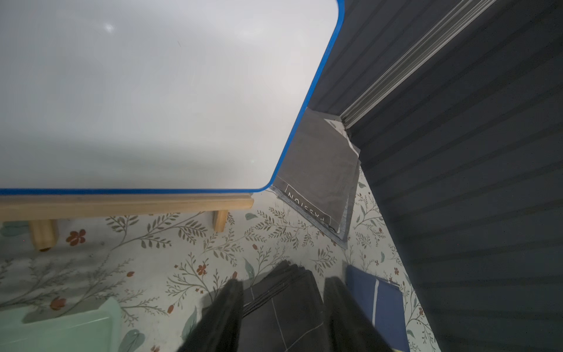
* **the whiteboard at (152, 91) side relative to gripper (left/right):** Left
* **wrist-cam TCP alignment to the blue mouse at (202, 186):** Not found
